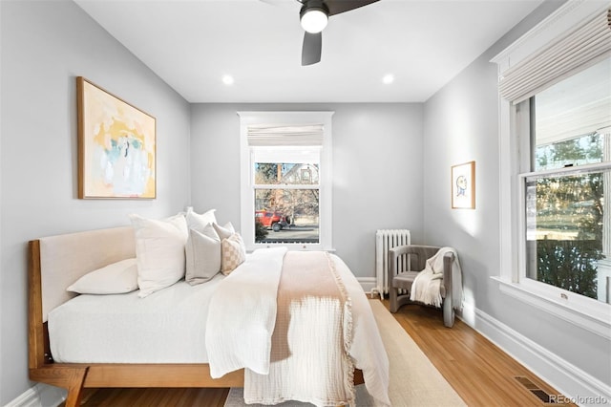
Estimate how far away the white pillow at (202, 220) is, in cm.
260.2
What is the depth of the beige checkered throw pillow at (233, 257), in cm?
233.6
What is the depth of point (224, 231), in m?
2.547
